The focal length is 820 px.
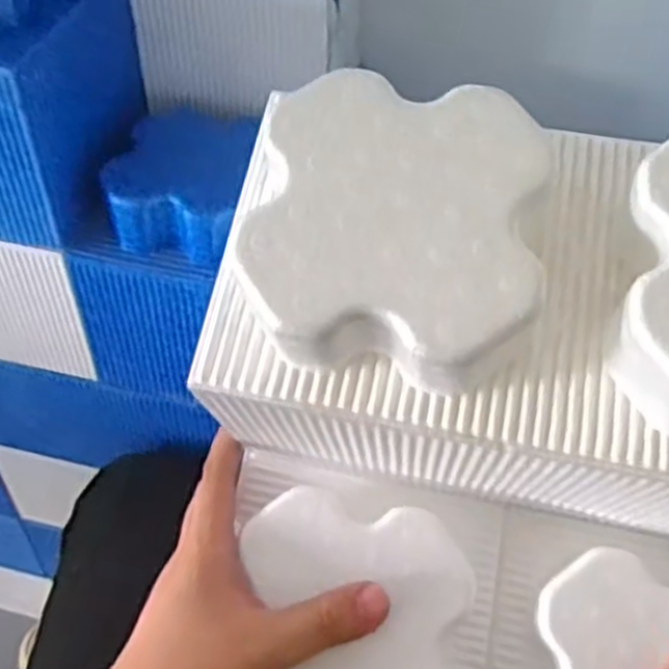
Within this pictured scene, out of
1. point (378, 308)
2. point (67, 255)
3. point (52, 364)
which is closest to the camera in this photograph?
point (378, 308)

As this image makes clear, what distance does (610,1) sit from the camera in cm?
66.4

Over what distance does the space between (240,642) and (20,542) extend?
68.8 cm

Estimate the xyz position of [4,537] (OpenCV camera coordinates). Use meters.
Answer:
(-0.377, 0.226, 0.995)

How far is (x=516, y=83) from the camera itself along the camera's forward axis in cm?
73.6

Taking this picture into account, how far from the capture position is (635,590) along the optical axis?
408 mm

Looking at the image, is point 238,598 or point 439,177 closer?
point 439,177

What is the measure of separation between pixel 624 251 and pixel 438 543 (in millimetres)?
169

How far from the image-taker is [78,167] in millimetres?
570

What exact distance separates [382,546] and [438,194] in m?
0.193

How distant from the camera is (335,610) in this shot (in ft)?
1.320

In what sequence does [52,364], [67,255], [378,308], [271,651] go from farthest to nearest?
[52,364] > [67,255] > [271,651] > [378,308]

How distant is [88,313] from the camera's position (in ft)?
2.111

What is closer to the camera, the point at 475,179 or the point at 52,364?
the point at 475,179

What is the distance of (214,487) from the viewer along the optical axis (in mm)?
438

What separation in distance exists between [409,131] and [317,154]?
0.038 meters

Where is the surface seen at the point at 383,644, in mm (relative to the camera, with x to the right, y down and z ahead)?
(24, 144, 416)

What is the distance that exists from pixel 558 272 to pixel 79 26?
0.373 m

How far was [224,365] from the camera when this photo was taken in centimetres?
35.5

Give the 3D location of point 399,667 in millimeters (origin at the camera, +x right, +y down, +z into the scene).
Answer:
(31, 152, 411)

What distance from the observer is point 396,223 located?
309mm

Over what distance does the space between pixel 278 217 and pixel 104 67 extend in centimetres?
34.0

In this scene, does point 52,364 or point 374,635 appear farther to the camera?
point 52,364
